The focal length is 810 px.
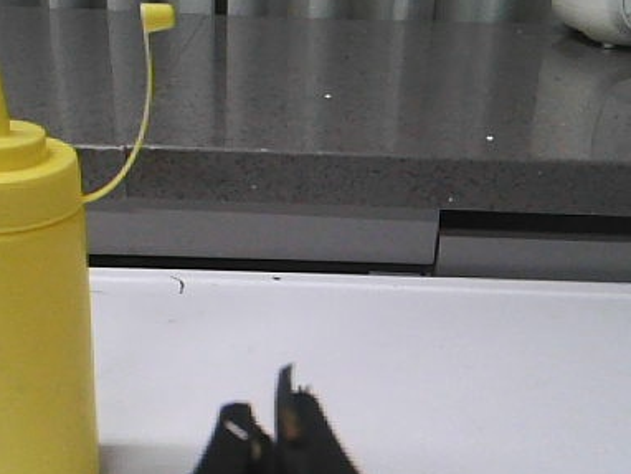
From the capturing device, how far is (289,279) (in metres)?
0.58

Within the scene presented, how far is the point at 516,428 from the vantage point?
433mm

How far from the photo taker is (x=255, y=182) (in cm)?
55.9

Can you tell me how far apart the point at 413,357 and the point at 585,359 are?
103 millimetres

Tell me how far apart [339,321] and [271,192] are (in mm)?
103

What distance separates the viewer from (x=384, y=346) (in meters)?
0.51

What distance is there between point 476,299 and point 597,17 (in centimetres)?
44.9

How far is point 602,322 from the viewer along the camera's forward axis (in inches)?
21.31

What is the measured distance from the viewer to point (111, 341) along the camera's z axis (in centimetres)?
49.8

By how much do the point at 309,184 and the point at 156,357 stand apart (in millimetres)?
162

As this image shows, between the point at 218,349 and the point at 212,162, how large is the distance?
0.440 ft

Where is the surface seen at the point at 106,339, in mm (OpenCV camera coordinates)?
(-131, 64, 500)

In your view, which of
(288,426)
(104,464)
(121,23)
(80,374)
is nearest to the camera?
(288,426)

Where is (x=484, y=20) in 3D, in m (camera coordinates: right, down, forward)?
(0.220, -0.282, 1.077)

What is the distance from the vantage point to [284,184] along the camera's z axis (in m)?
0.56

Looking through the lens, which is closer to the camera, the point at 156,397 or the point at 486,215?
the point at 156,397

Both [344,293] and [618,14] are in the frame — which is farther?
[618,14]

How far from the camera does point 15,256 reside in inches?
11.78

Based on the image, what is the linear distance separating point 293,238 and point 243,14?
0.60 meters

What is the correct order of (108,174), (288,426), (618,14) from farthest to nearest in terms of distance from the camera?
(618,14) → (108,174) → (288,426)

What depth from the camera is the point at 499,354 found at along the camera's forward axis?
501 millimetres

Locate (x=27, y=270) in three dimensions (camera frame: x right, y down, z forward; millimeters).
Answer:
(-110, 13, 303)

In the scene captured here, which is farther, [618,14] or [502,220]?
[618,14]
